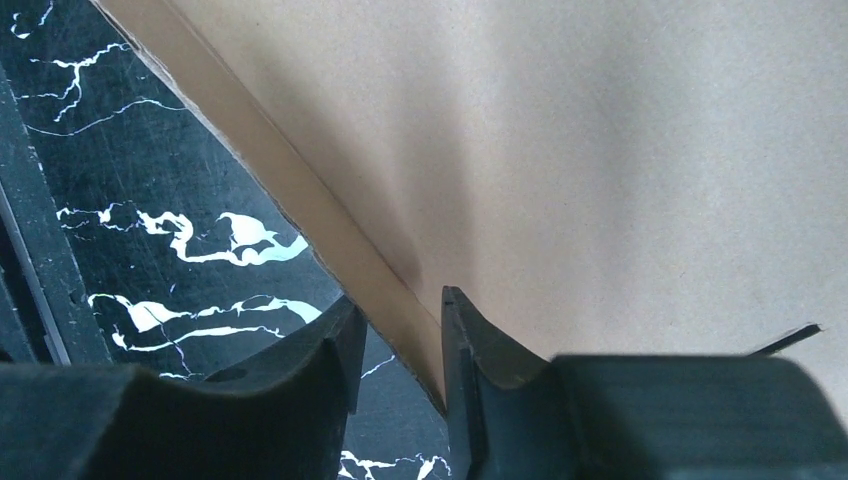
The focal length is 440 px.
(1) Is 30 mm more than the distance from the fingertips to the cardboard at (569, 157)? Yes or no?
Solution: no
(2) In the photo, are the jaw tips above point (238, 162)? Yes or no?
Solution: no
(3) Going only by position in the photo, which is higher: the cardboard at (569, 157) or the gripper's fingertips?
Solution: the cardboard at (569, 157)
